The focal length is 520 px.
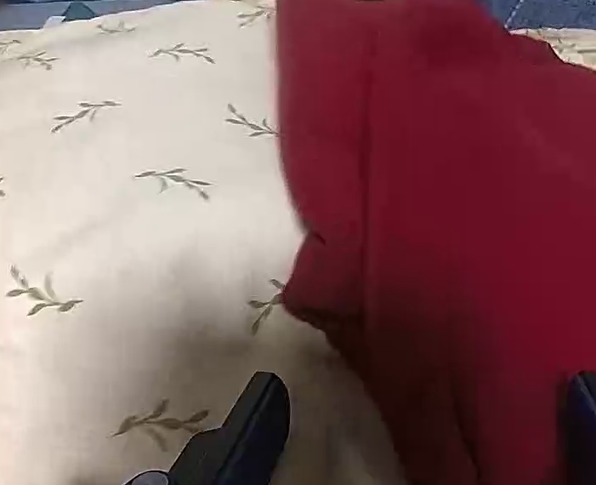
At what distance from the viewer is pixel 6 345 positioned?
12.6 centimetres

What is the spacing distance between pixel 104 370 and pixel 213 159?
82mm

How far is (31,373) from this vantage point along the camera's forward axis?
0.403 ft

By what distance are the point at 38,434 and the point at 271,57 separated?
0.175 metres

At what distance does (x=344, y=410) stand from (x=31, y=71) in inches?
7.40

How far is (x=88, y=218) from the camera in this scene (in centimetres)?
15.4

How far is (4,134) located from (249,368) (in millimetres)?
130

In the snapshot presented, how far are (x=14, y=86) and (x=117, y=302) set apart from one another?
0.121 meters

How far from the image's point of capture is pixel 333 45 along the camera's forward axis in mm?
176

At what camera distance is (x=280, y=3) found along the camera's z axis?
0.197 metres

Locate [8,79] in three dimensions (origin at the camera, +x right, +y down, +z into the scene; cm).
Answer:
(-13.2, -6.8, 19.8)

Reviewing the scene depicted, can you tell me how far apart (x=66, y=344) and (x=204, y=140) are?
8.7 cm

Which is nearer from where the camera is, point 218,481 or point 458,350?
point 218,481

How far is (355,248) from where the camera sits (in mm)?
143

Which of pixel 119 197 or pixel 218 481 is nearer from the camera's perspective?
pixel 218 481

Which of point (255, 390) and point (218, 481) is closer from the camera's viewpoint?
point (218, 481)

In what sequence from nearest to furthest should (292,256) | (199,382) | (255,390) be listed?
(255,390)
(199,382)
(292,256)

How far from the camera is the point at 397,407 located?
0.409ft

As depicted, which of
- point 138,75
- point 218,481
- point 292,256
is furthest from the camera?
point 138,75

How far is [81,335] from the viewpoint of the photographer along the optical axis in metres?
0.131

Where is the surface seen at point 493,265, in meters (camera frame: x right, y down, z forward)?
(0.053, 0.006, 0.135)

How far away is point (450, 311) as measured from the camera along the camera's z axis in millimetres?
129

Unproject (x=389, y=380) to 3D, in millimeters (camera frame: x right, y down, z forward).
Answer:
(22, 35, 127)
